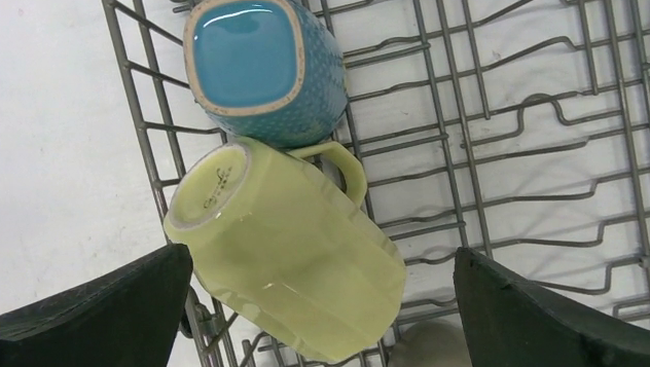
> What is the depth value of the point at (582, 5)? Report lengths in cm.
Roughly 27.8 cm.
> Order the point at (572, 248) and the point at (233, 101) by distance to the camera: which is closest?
The point at (233, 101).
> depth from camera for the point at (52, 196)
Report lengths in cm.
Roughly 31.6 cm.
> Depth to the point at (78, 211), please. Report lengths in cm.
Roughly 31.5 cm.
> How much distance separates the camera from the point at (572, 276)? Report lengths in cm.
Roughly 29.2 cm.
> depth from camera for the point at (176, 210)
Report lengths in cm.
Roughly 19.8 cm.
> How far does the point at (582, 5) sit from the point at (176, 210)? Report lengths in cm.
Roughly 27.1 cm.
